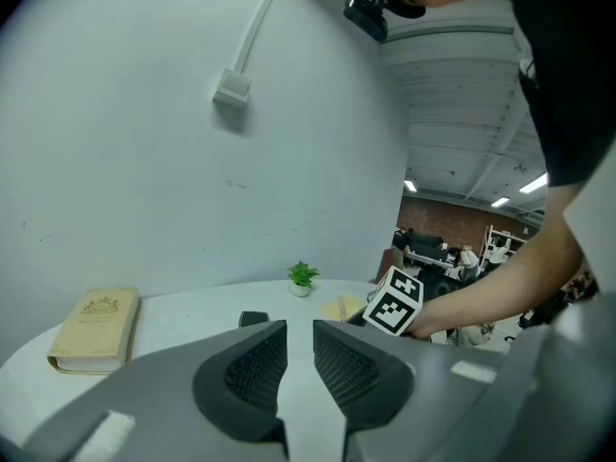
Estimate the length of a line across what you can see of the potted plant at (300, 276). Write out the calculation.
True span ≈ 9.9 cm
Edges: (293, 292), (307, 264)
Span in the image = √((307 - 293)² + (292 - 264)²) = 31 px
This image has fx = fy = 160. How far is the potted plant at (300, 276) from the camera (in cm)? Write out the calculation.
Depth = focal length · true span / span in the image = 160 · 9.9 / 31 = 51.1 cm
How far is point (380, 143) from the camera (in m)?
1.023
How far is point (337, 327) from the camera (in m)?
0.093
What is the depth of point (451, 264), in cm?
274.5
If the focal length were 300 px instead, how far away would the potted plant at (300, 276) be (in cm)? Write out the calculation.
Depth = focal length · true span / span in the image = 300 · 9.9 / 31 = 95.8 cm
